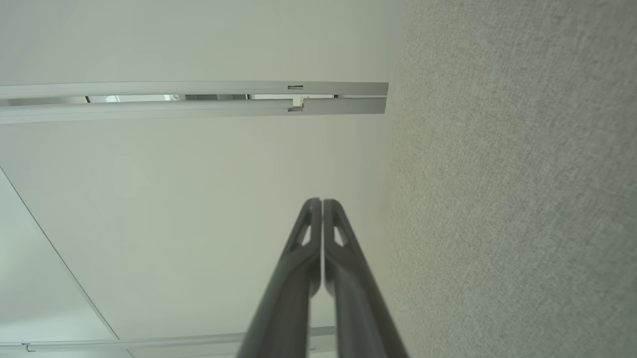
Q: Need the closer of the point at 623,133 and the point at 500,284 to the camera.
A) the point at 623,133
B) the point at 500,284
A: A
Q: What's the camera depth reading for the point at 436,117?
A) 16.1 cm
B) 25.6 cm
A: B
Q: Depth estimate for the point at 497,343, please.
A) 4.2 cm
B) 8.9 cm
C) 18.9 cm
A: C
Q: Estimate the distance from the camera to the point at 594,168.
A) 6.2 cm
B) 8.9 cm
C) 12.8 cm
D) 4.3 cm
A: C
Q: If you stretched a string from the point at 594,168 straight to the point at 532,224, how long would it be?
A) 1.7 cm
B) 1.0 cm
C) 2.7 cm
D) 4.4 cm
A: D
Q: How far away does the point at 532,224 sit from the point where this was shot?
A) 10.5 cm
B) 16.1 cm
C) 6.9 cm
A: B
Q: Not the pixel distance, the real one: how far is the point at 500,284 from the point at 623,133?
A) 103.3 cm
B) 23.0 cm
C) 48.7 cm
D) 10.9 cm
A: D
Q: I'd like to know the distance between the point at 497,343 and the point at 229,4.
A) 67.9 cm
B) 115.4 cm
C) 40.0 cm
A: A
